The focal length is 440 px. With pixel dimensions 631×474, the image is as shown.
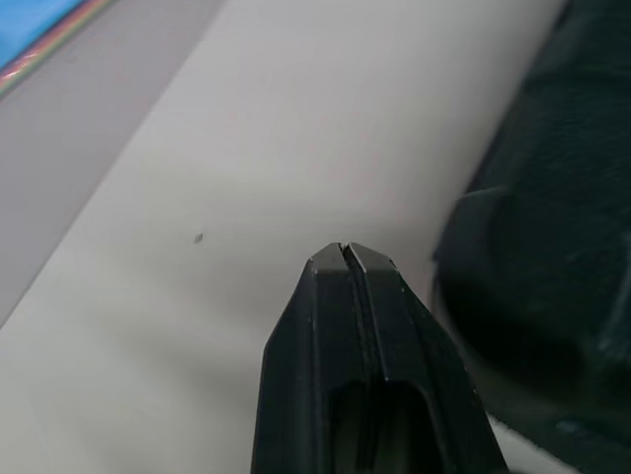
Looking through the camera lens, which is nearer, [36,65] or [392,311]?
[392,311]

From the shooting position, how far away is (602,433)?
6.8 centimetres

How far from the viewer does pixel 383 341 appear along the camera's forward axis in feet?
0.211

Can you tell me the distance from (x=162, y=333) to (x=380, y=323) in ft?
0.274

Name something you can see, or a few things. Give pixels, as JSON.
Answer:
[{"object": "case", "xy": [574, 191]}]

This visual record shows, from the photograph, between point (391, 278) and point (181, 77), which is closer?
point (391, 278)

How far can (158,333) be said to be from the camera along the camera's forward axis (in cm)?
12.9

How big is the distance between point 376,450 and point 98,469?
0.309ft

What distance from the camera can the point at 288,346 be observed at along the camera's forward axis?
0.065 metres

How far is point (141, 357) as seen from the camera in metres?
0.128

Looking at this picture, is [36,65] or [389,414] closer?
[389,414]

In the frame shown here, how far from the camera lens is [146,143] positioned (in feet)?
0.606

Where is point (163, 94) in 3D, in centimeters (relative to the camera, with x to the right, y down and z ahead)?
(-6.9, -6.5, 19.7)

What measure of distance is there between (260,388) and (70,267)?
0.133 metres

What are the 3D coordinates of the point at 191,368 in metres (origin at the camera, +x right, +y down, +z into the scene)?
(-0.033, 0.035, 0.116)

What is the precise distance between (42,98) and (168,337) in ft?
0.566

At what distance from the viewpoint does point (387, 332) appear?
66mm

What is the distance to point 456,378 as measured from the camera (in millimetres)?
63
